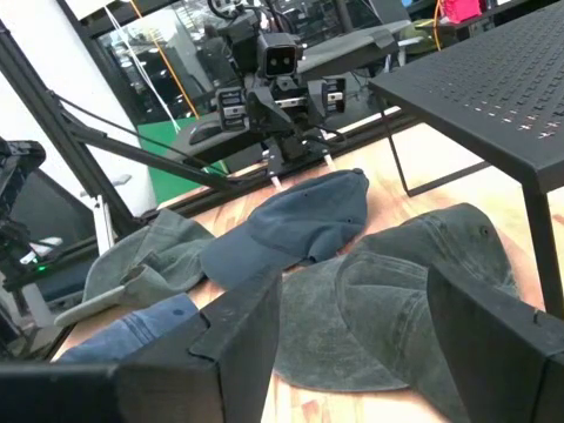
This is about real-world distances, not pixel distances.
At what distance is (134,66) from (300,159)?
141.97 inches

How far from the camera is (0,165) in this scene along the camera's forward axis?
778 millimetres

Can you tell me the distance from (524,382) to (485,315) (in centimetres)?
1.4

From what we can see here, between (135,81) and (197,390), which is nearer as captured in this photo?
(197,390)

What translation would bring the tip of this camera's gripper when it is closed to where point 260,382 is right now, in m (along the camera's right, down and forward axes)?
(-0.027, 0.018, -0.024)

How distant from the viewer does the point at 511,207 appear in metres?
0.366

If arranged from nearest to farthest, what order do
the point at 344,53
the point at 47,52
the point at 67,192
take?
the point at 344,53
the point at 67,192
the point at 47,52

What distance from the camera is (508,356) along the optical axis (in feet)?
0.210

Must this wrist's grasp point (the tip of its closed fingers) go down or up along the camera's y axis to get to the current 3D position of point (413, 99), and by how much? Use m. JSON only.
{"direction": "up", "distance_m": 0.104}

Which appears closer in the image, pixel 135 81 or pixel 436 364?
pixel 436 364

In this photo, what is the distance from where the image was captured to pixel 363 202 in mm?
459

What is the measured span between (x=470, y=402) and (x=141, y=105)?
4252 mm

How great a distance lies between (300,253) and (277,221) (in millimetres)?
49

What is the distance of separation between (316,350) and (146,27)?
156.68 inches

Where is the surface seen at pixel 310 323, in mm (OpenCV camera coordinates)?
(24, 89, 303)

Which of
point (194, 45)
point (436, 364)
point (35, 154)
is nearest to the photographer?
point (436, 364)

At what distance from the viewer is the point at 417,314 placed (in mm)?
228

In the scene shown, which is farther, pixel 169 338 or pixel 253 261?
pixel 253 261

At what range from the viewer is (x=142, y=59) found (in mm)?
3746

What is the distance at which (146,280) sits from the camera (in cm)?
46.9

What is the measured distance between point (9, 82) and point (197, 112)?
128.14 inches

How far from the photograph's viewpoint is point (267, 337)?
0.087m

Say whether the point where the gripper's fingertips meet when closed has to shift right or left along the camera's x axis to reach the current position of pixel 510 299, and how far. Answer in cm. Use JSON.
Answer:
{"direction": "right", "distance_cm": 2.6}

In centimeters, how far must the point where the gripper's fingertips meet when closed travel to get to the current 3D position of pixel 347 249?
32.5

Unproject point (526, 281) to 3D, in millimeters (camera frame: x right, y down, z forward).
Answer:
(192, 55, 279)

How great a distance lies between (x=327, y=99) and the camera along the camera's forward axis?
22.04 inches

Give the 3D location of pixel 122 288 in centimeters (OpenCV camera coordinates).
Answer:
(-18.8, 9.2, 47.7)
